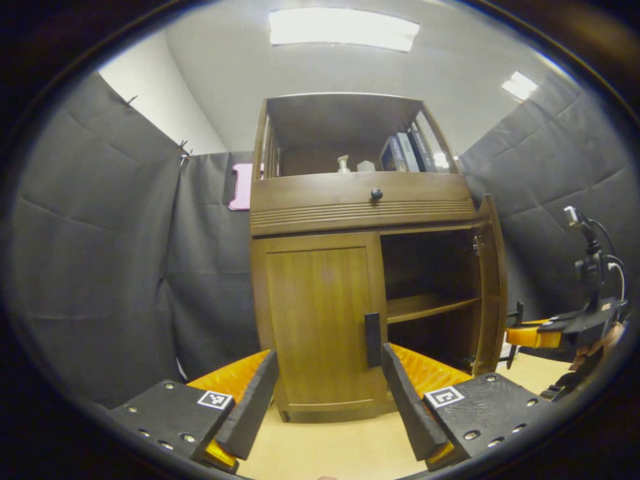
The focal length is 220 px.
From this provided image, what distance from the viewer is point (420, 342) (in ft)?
2.511

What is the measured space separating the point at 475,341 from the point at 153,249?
137.3 centimetres

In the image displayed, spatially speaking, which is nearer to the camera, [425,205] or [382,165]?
[425,205]

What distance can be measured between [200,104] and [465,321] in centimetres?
337.2

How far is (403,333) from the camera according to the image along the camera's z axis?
777mm

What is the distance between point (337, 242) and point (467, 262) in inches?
15.45

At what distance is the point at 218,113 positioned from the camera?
216.8cm

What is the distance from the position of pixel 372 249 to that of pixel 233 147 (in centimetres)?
316.1

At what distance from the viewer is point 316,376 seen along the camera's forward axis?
0.410 m

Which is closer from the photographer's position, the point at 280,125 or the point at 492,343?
the point at 492,343

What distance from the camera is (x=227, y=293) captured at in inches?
38.98

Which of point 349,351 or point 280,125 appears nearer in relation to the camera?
point 349,351

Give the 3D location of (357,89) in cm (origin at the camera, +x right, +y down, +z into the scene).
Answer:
(42.6, -204.1, 190.1)

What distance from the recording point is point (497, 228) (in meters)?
0.356

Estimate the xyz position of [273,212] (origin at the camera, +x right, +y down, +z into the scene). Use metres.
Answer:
(-0.110, -0.074, 0.491)

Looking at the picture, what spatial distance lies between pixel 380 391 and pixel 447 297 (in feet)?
1.266

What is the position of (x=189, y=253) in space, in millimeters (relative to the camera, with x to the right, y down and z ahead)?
(-698, 80, 988)

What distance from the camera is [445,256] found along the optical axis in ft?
2.103

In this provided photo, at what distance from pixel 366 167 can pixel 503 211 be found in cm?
96.6

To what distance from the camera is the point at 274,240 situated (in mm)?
465

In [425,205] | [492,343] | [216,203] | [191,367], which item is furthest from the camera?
[216,203]

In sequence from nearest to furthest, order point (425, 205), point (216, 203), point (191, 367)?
1. point (425, 205)
2. point (191, 367)
3. point (216, 203)

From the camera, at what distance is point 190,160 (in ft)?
3.981
